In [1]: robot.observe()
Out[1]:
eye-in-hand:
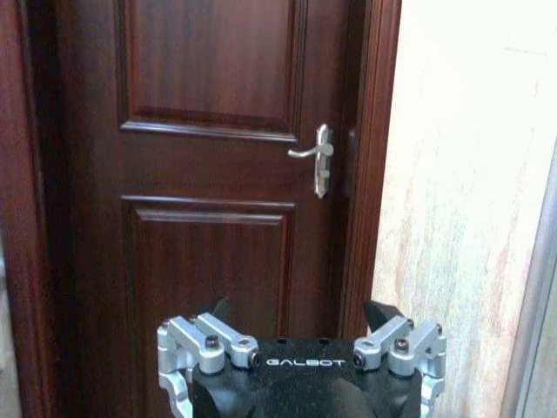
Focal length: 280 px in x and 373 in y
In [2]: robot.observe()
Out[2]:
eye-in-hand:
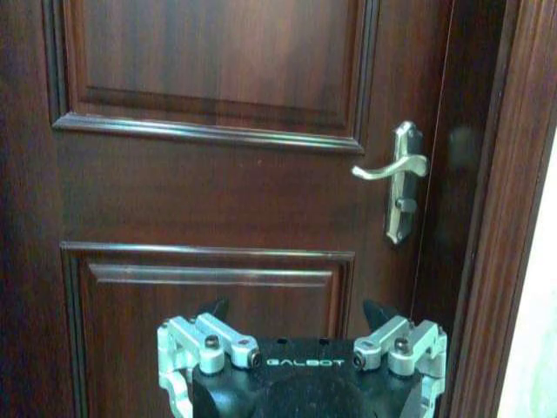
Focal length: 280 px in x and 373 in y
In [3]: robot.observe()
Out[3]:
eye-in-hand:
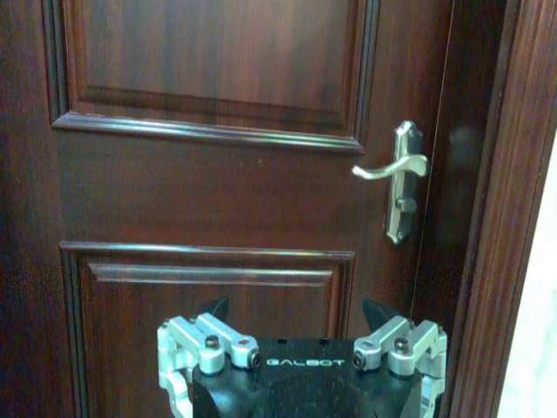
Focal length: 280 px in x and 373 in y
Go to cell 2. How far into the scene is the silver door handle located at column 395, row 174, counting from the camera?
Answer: Relative to the camera, the silver door handle located at column 395, row 174 sits at a depth of 0.459 m.
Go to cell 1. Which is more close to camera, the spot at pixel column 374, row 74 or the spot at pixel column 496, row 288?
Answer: Measured from the camera, the closer of the spot at pixel column 374, row 74 and the spot at pixel column 496, row 288 is the spot at pixel column 374, row 74.
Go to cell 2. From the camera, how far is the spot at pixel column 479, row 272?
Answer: The spot at pixel column 479, row 272 sits 0.391 m from the camera.
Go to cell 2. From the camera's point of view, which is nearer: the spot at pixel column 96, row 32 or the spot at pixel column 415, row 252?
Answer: Comparing how far the spot at pixel column 96, row 32 and the spot at pixel column 415, row 252 are from the camera, the nearer is the spot at pixel column 96, row 32.
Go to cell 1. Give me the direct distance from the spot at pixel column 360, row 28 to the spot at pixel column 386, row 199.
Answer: Between the spot at pixel column 360, row 28 and the spot at pixel column 386, row 199, the distance is 0.330 m.
